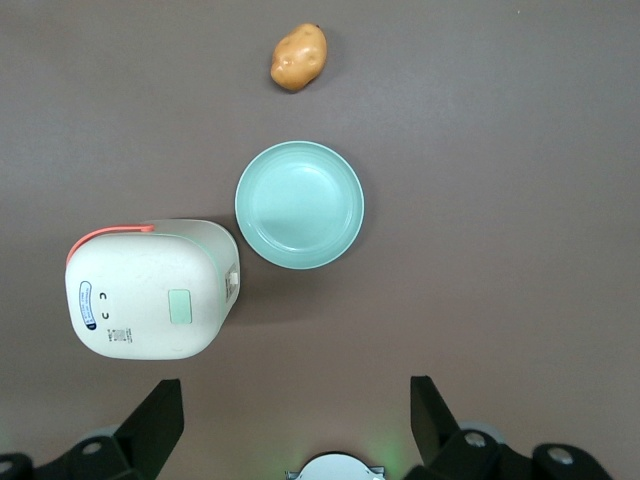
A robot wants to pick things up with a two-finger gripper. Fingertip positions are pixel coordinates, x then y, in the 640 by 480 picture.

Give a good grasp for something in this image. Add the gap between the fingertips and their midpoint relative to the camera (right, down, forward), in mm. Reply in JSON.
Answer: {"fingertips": [[282, 33], [316, 86]], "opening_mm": 87, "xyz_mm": [-35, -260, 553]}

